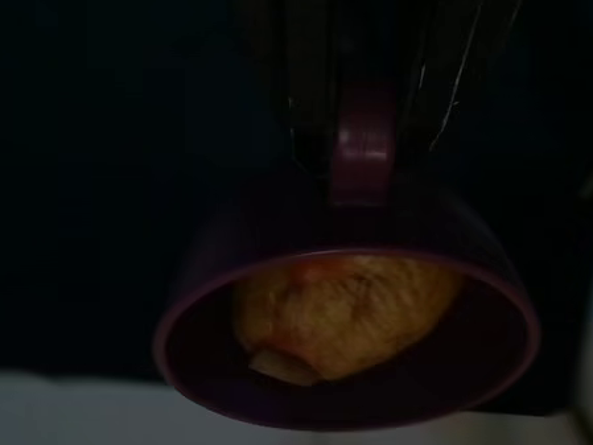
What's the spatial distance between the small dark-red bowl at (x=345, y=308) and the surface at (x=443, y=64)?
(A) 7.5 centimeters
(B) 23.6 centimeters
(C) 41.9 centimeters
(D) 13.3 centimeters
A
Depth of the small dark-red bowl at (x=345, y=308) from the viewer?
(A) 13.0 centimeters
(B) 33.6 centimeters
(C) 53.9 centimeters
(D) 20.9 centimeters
A
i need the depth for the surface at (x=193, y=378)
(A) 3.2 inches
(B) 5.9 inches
B
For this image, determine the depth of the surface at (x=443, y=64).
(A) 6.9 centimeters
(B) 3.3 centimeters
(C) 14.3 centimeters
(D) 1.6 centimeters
A
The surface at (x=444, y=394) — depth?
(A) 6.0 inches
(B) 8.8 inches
A
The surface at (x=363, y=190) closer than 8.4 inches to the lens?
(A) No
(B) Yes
B
